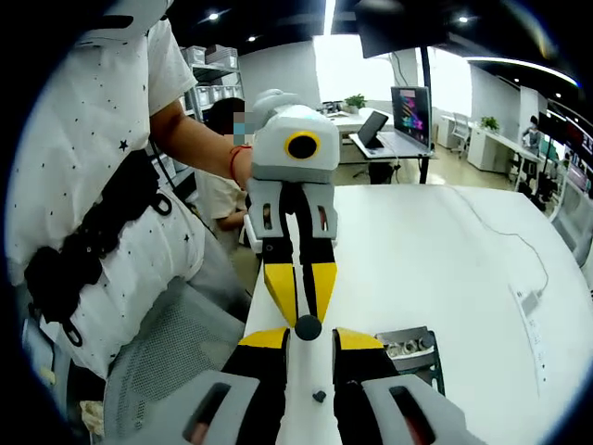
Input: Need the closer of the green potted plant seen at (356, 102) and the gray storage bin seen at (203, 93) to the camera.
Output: the gray storage bin
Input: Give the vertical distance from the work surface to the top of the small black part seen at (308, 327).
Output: 0.190 metres
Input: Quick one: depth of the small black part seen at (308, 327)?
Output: 0.121 metres
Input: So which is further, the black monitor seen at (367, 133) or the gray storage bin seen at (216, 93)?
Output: the gray storage bin
